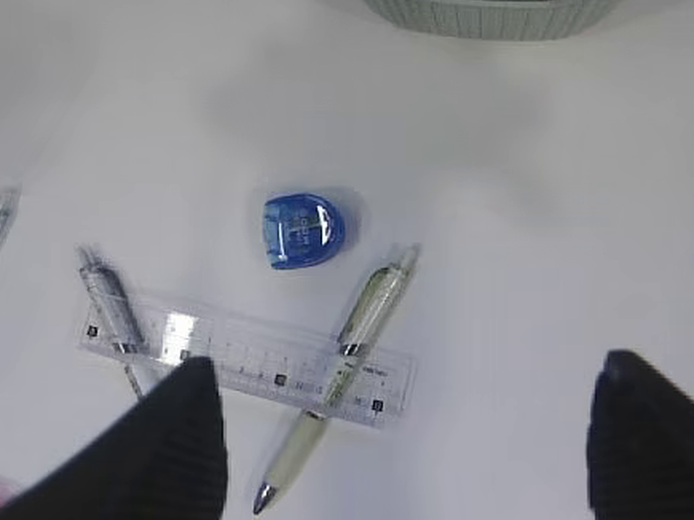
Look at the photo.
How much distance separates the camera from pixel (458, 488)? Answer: 38.8 cm
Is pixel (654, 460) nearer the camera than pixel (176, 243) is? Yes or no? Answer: yes
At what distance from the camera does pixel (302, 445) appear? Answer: 39.5 cm
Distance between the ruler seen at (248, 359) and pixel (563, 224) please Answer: 17.4 cm
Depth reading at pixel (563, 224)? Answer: 39.0 cm
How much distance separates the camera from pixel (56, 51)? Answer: 44.8 cm
